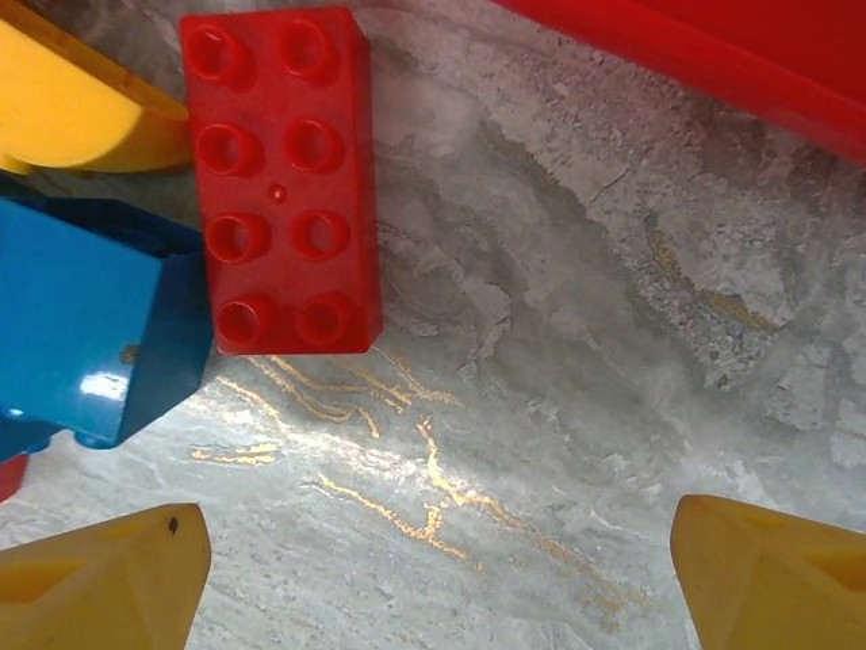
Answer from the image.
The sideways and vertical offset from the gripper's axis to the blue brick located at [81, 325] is 2.5 inches to the left and 1.2 inches up.
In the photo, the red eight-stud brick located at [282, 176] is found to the left of the gripper.
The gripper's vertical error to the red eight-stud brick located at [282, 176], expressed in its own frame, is 2.2 inches up.
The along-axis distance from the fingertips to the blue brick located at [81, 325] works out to 0.6 inches.
